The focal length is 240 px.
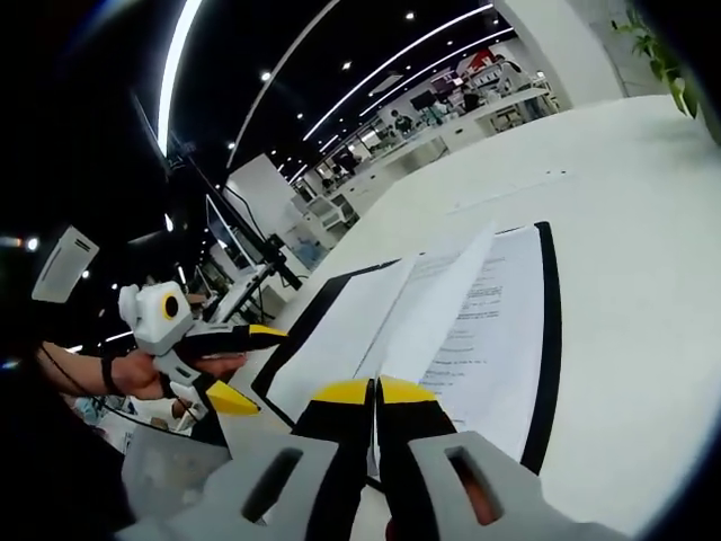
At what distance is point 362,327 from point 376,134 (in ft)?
19.094

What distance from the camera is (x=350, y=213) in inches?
130.54

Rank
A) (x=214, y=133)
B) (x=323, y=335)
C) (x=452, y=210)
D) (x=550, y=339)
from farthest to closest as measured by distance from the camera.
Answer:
(x=214, y=133), (x=452, y=210), (x=323, y=335), (x=550, y=339)

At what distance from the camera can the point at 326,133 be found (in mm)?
5052

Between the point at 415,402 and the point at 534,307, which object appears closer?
the point at 415,402

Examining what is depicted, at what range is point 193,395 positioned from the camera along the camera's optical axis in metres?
0.156

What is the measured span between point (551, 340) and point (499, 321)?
5.3 cm

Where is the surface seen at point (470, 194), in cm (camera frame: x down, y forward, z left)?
(-17.1, 45.0, -21.2)

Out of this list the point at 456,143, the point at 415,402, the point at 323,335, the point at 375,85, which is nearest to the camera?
the point at 415,402

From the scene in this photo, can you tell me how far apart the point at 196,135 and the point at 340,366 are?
3994 millimetres

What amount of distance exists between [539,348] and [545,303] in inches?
1.91

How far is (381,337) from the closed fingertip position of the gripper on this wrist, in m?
0.151

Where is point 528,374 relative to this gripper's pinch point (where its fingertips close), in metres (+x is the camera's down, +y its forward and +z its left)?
(0.008, 0.004, -0.108)

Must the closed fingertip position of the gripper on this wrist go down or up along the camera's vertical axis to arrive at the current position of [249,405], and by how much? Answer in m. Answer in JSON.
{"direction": "down", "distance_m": 0.047}

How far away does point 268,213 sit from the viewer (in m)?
4.142

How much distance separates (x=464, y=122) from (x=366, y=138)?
3.904 m

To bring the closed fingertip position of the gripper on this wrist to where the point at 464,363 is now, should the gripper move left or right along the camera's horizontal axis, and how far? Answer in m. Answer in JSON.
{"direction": "right", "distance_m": 0.074}

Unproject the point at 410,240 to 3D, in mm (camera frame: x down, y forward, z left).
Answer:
(-69, 460, -81)

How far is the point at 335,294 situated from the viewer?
490 millimetres

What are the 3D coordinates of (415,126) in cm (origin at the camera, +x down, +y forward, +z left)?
(-341.6, 463.1, -104.5)

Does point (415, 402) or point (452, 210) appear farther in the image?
point (452, 210)

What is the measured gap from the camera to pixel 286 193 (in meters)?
4.440

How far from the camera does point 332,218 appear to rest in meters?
3.333

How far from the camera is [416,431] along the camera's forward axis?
0.067 metres

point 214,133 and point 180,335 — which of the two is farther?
point 214,133

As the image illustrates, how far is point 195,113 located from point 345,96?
3380 mm

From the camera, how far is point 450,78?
10.866 ft
